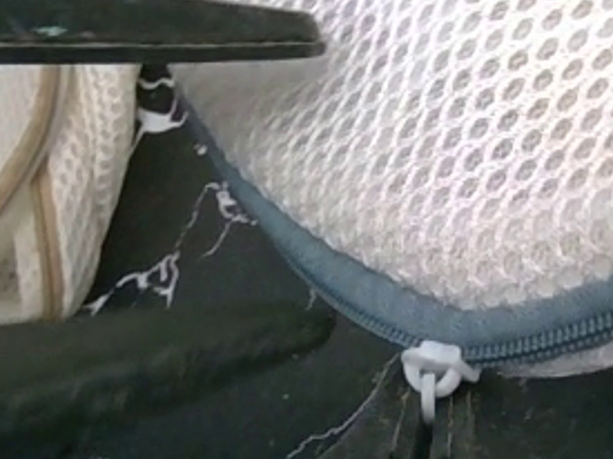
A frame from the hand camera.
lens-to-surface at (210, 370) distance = 5.3 inches.
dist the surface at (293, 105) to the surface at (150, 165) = 7.3 inches.
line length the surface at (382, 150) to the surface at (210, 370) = 1.5 inches.
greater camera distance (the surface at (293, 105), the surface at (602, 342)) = The surface at (293, 105).
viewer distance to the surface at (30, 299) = 12.3 inches.
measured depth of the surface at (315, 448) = 10.6 inches.
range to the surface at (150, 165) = 12.8 inches.
